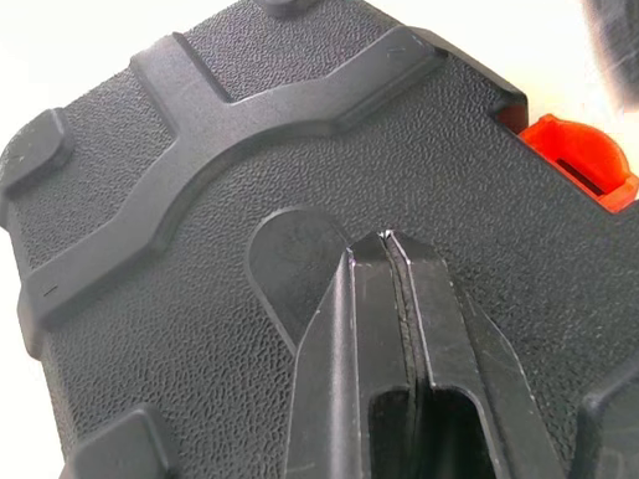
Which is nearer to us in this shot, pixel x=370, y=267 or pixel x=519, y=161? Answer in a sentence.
Between pixel x=370, y=267 and pixel x=519, y=161, the lens is nearest to pixel x=370, y=267.

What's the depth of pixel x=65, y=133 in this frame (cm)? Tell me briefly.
The camera's distance to pixel x=65, y=133 comes out to 16.7cm.

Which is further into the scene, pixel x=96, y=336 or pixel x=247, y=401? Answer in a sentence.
In terms of distance to the camera, between pixel x=96, y=336 and pixel x=247, y=401 the larger belongs to pixel x=96, y=336.

